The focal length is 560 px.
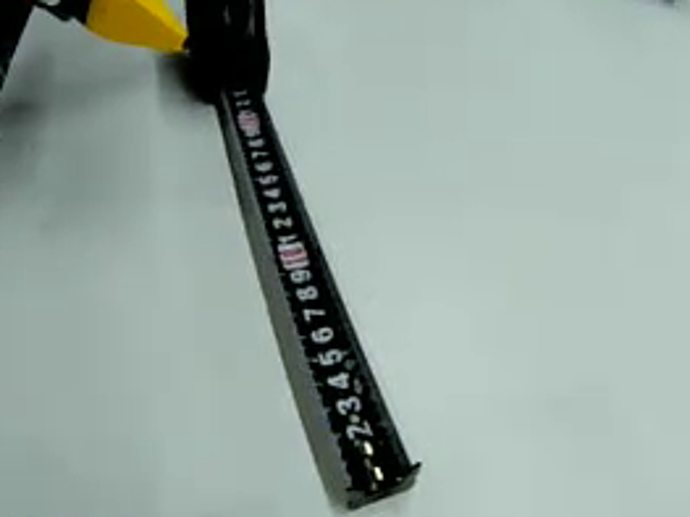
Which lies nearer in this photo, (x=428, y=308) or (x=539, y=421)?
(x=539, y=421)

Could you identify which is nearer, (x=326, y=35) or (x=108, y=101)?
(x=108, y=101)

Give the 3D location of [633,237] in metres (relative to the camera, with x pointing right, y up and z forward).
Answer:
(0.146, 0.011, 0.255)

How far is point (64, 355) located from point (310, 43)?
0.26 metres

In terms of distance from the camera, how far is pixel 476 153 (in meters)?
0.29

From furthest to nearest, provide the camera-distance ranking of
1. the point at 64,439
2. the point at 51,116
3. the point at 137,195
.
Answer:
the point at 51,116 > the point at 137,195 > the point at 64,439

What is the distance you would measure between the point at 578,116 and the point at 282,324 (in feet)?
0.74

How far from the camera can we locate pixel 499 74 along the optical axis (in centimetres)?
34.1

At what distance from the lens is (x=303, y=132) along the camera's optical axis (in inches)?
11.67

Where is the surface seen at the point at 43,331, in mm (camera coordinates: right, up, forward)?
(-133, -31, 217)

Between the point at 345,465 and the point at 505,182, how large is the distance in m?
0.17

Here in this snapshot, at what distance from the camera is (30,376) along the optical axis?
0.667 feet

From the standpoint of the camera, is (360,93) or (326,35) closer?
(360,93)

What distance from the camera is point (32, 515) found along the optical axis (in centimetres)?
16.7

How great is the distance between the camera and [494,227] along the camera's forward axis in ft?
0.84

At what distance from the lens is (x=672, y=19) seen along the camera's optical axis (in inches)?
17.23

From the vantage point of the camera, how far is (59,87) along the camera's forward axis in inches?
13.16

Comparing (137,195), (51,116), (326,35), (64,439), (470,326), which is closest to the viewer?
(64,439)

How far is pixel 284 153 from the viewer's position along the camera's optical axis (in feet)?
0.88

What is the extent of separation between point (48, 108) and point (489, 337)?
303 millimetres

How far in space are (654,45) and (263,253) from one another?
37.5cm

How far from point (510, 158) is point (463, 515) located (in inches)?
7.44

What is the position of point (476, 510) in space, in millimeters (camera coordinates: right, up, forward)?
(44, -88, 175)
